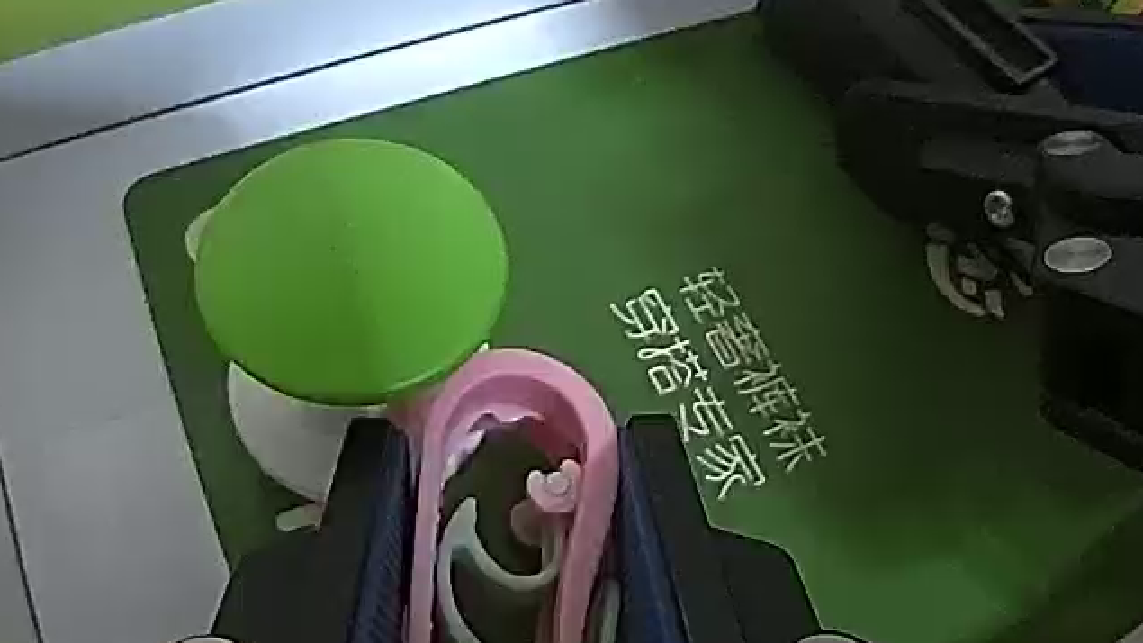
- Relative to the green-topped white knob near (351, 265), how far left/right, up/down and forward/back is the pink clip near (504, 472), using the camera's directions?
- Right: 1.6 cm, then down: 2.3 cm, then forward: 0.3 cm
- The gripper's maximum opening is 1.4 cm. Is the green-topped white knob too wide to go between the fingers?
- Yep
